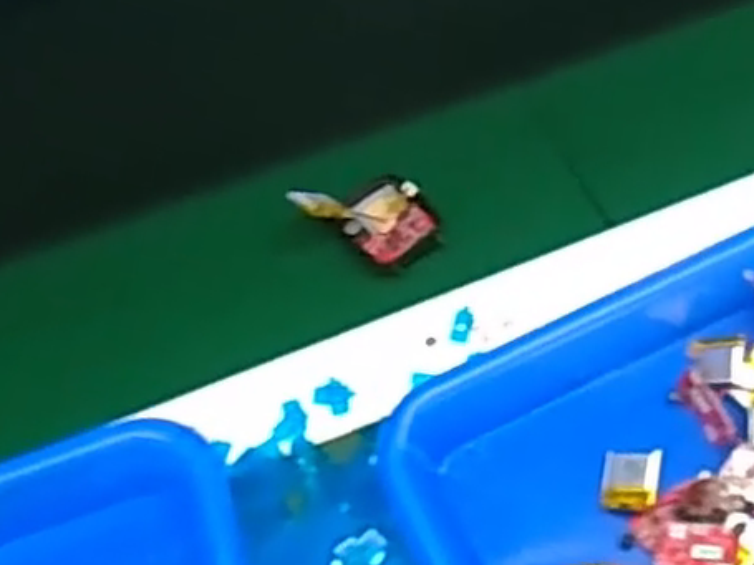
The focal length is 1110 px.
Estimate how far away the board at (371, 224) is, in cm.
46.8
